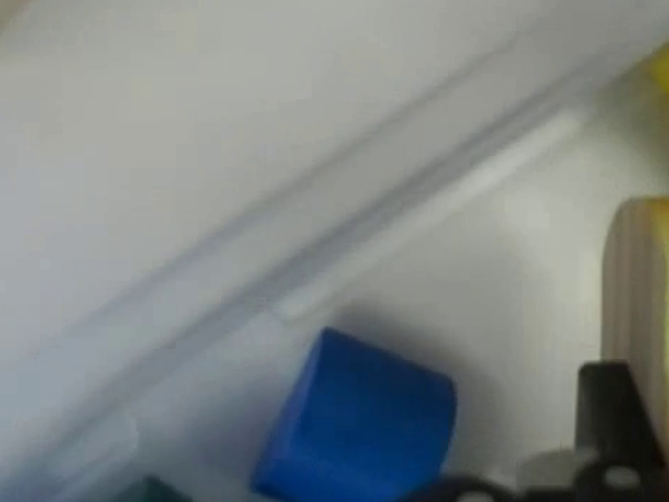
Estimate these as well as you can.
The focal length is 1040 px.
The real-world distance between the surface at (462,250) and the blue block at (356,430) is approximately 1.9 inches.
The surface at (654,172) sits 8.3 inches from the camera.
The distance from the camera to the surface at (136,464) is 8.3 inches.
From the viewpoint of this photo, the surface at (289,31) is 8.0 inches away.
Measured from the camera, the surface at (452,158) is 8.2 inches away.
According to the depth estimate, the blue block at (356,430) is 7.2 inches from the camera.
